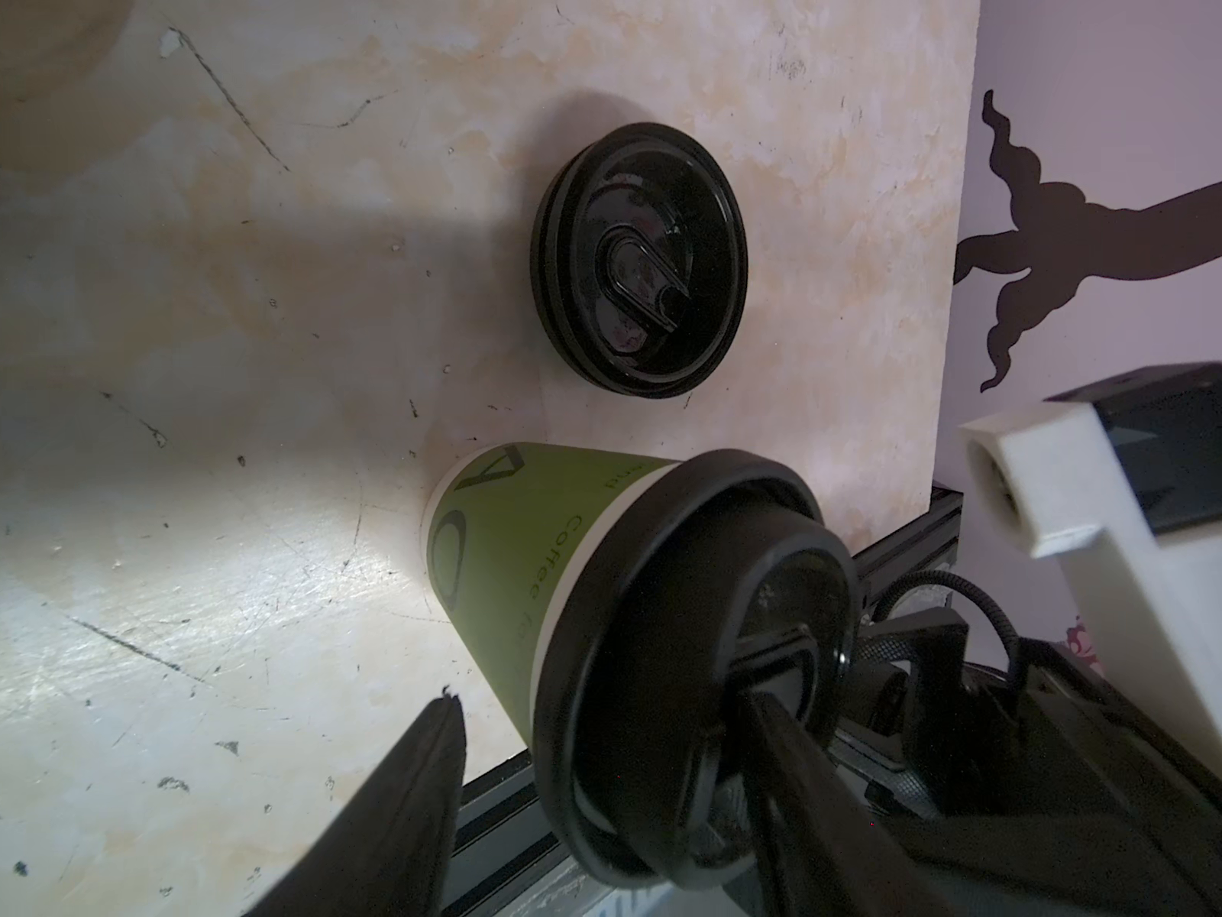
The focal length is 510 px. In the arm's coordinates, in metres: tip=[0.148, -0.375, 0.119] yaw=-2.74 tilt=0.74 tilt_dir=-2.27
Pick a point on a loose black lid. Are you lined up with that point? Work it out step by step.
Loose black lid: at (641, 260)
Where the gripper would land if it went straight down: (594, 730)
Gap right in the picture: about 0.095 m
Gap up in the picture: about 0.099 m
Picture right, in the arm's axes = (cos(yaw), sin(yaw)) = (cos(-2.74), sin(-2.74)) = (-0.920, -0.391)
Picture up, in the arm's axes = (-sin(yaw), cos(yaw)) = (0.391, -0.920)
Move = gap right * picture right + gap up * picture up = 0.095 * (-0.920, -0.391) + 0.099 * (0.391, -0.920) = (-0.049, -0.128) m
Goal = tip + move = (0.148, -0.375) + (-0.049, -0.128) = (0.099, -0.503) m
Distance to move = sqrt((-0.049)^2 + (-0.128)^2) = 0.137 m
Lined up (within 0.02 m)? 0.137 >= 0.02, so no
